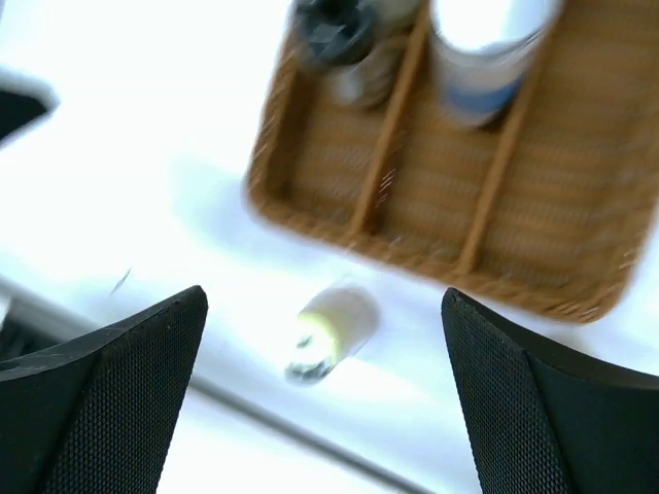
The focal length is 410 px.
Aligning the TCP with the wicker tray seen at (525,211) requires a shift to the right.
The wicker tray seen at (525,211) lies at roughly 32.9 cm from the camera.
